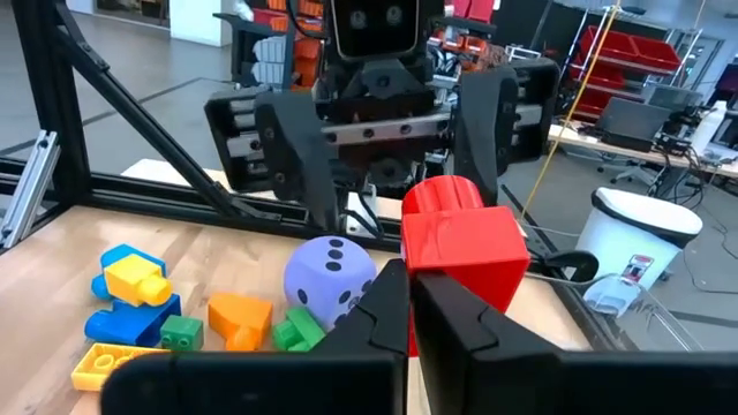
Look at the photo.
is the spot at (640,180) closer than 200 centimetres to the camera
no
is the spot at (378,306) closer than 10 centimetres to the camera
yes
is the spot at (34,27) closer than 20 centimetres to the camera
no
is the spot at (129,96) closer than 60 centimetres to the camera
yes
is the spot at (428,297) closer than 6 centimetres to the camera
no
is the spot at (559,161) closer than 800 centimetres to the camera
yes
